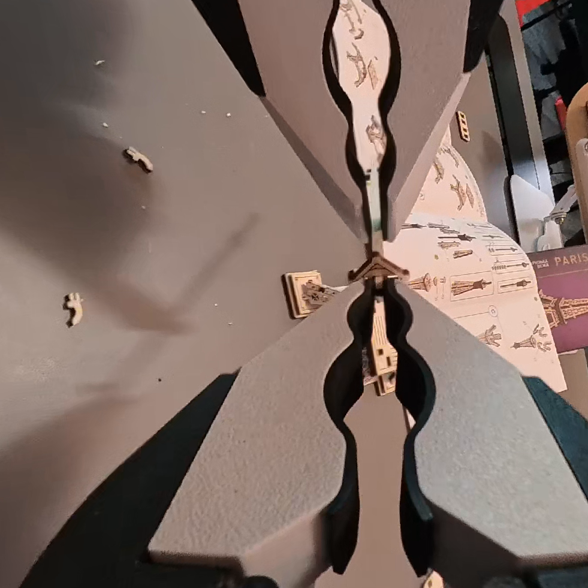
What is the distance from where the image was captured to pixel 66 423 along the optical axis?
187 millimetres

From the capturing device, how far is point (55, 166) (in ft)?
0.685

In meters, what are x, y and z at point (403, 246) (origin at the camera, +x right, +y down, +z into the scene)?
(0.080, -0.032, 0.334)

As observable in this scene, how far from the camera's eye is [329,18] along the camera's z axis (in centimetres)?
13.3

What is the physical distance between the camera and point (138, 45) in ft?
0.810

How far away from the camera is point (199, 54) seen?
0.271 meters

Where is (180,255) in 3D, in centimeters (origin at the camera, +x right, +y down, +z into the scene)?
(-4.8, -1.6, 23.5)

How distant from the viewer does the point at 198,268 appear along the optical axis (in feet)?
0.783

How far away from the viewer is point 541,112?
8.962ft

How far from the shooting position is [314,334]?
0.107 m

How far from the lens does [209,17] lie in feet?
0.448

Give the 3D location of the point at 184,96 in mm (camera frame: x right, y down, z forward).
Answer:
(-49, -95, 257)
